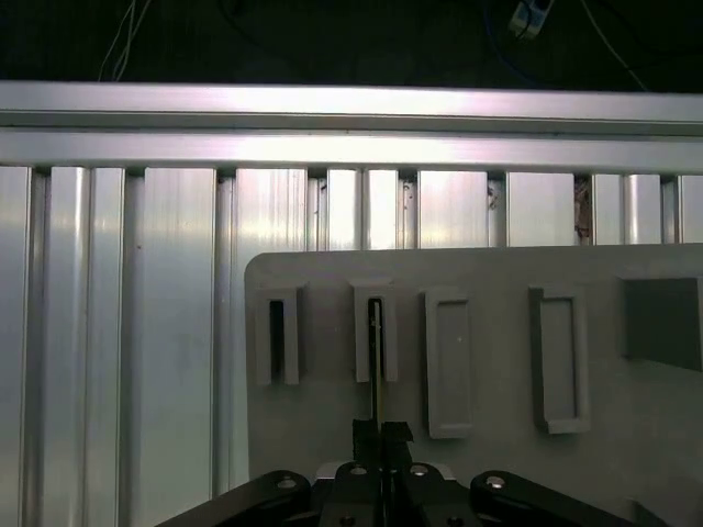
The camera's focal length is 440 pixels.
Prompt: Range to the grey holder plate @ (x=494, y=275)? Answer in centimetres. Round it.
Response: About 18 centimetres.

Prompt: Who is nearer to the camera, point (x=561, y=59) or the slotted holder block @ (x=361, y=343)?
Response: The slotted holder block @ (x=361, y=343).

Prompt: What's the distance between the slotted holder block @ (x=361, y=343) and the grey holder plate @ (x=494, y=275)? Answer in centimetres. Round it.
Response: About 6 centimetres.

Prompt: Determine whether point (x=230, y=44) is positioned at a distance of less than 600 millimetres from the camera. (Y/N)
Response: N.

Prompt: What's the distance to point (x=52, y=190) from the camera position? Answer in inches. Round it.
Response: About 7 inches.

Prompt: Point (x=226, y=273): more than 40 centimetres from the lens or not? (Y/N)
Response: N.

